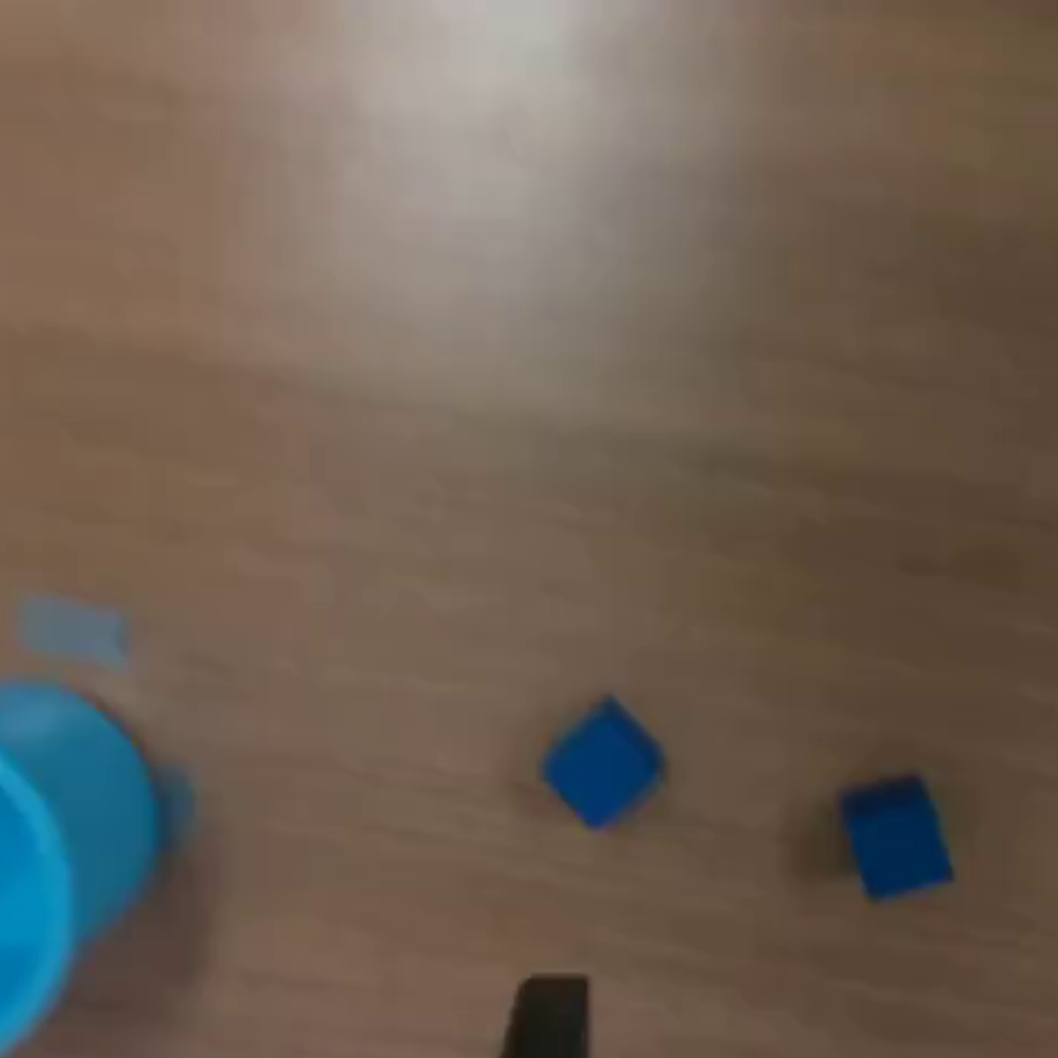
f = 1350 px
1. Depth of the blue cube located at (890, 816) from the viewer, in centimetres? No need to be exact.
Roughly 39 centimetres
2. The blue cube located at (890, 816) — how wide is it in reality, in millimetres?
Roughly 26 millimetres
